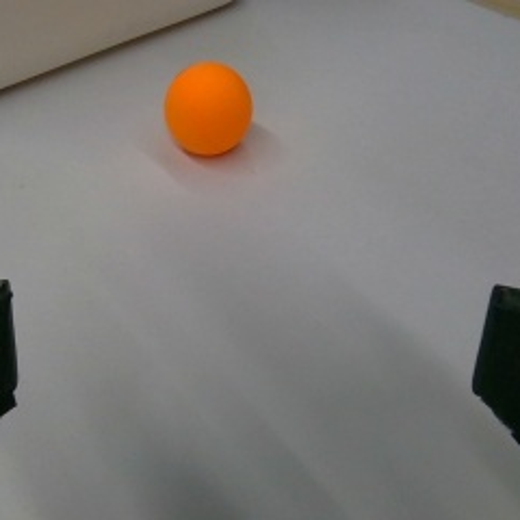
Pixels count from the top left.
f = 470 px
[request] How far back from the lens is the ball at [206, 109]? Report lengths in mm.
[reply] The ball at [206, 109] sits about 199 mm away.
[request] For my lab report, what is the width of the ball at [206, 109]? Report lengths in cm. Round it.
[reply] I'd say 4 cm.
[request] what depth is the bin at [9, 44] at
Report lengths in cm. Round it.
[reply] About 24 cm.
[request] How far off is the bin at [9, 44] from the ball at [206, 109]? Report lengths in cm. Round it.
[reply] About 12 cm.
